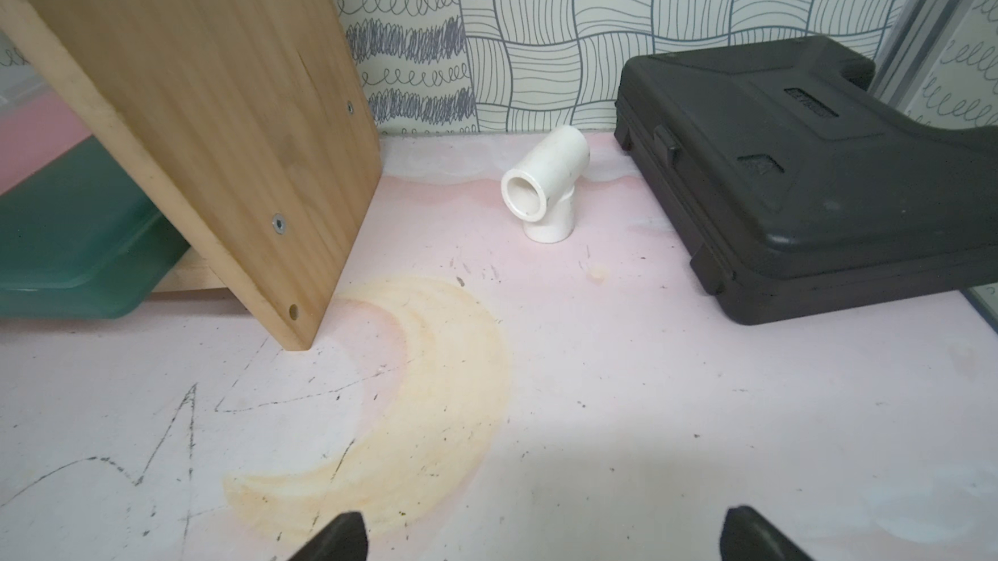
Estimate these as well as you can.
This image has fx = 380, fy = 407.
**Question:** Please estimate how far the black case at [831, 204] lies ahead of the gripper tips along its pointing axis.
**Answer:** 126 millimeters from the fingertips.

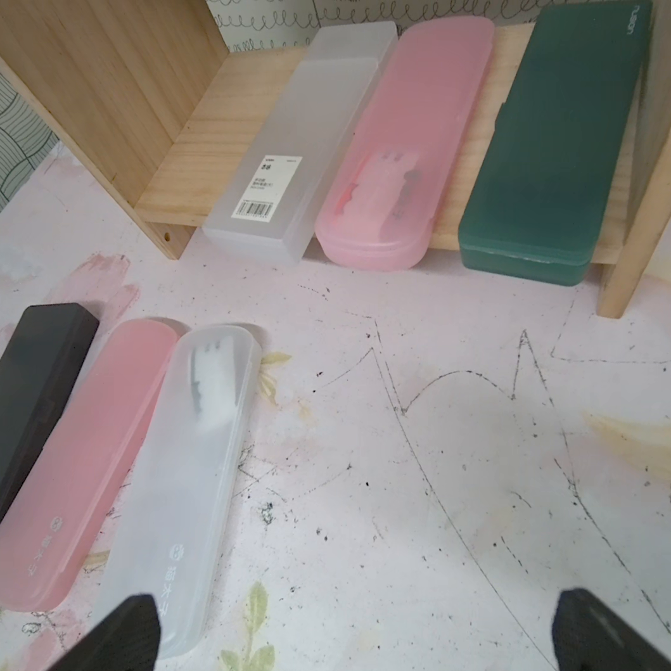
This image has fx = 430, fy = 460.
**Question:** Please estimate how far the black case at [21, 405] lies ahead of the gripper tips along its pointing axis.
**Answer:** 244 millimeters from the fingertips.

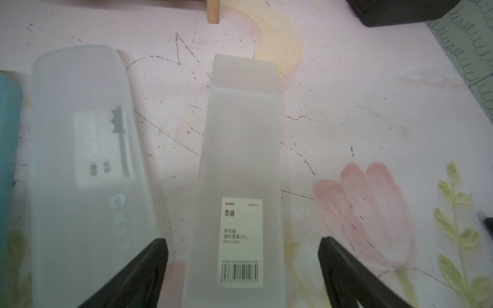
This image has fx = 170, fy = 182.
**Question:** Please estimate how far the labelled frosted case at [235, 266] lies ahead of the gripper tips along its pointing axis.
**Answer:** 17 millimeters from the fingertips.

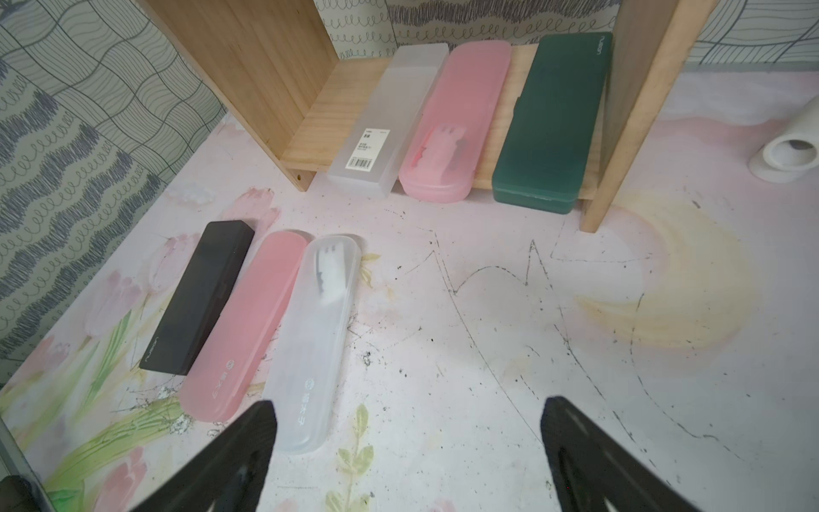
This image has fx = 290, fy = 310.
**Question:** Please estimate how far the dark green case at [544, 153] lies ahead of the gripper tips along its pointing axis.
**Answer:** 195 millimeters from the fingertips.

